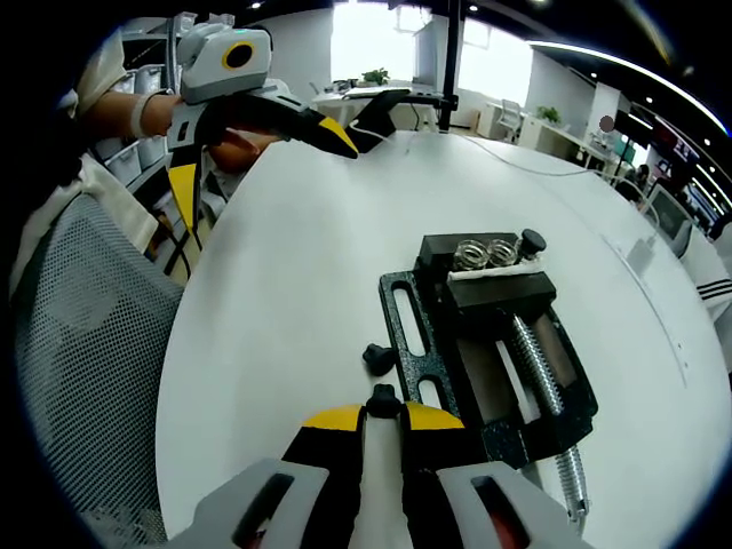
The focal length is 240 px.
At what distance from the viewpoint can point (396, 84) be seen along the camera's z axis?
3050 mm

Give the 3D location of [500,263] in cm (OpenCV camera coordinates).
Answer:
(7.5, -1.6, 13.4)

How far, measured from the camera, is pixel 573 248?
23.4 cm

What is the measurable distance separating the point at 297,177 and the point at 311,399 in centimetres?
30.7

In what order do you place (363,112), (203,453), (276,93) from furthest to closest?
(363,112) → (276,93) → (203,453)

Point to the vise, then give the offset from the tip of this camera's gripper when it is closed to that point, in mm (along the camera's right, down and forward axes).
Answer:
(494, 300), offset (60, -56, -3)

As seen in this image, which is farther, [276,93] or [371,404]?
[276,93]

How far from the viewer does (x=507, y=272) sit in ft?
0.431

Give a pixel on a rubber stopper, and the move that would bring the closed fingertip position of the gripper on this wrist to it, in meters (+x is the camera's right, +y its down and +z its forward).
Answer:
(383, 398), offset (-0.001, -0.004, -0.006)

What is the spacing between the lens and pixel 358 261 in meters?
0.202

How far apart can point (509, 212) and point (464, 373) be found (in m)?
0.248

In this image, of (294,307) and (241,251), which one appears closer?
(294,307)

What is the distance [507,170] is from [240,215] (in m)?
0.460

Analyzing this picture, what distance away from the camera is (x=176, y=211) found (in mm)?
1354

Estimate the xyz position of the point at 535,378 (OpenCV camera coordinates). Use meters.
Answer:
(0.083, 0.046, 0.101)

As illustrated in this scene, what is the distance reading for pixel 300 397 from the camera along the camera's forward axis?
128mm

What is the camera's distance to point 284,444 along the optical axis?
109 millimetres

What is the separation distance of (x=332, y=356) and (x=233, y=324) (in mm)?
81

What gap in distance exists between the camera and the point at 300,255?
206mm
